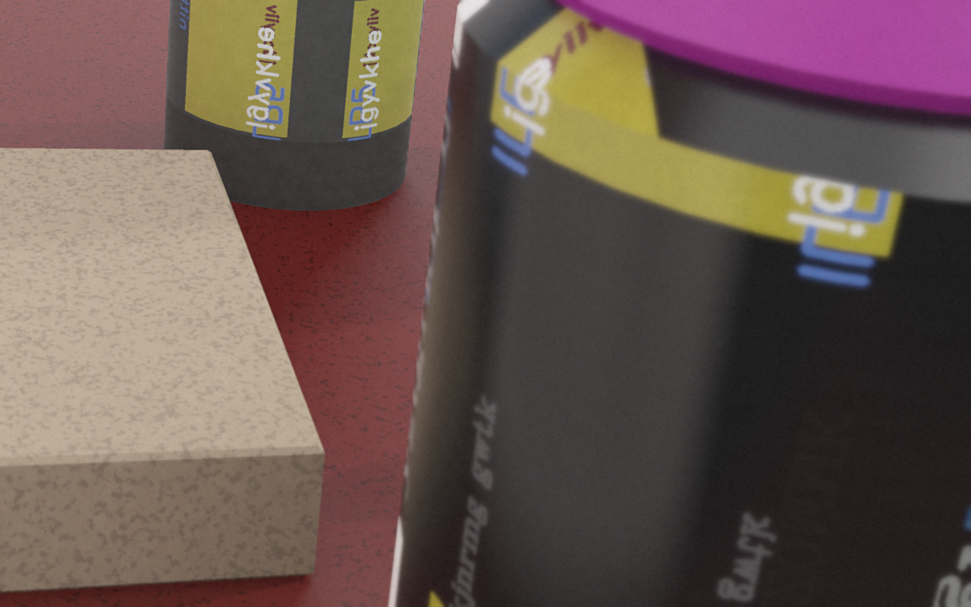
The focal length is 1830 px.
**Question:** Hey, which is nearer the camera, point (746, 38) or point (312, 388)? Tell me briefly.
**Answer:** Weighing point (746, 38) against point (312, 388) for camera distance, the nearer is point (746, 38).

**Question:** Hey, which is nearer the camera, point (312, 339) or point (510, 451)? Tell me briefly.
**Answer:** Weighing point (312, 339) against point (510, 451) for camera distance, the nearer is point (510, 451).

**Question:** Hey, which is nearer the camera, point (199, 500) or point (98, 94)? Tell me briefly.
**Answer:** Weighing point (199, 500) against point (98, 94) for camera distance, the nearer is point (199, 500).

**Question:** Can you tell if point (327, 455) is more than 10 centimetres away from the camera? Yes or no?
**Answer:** Yes.

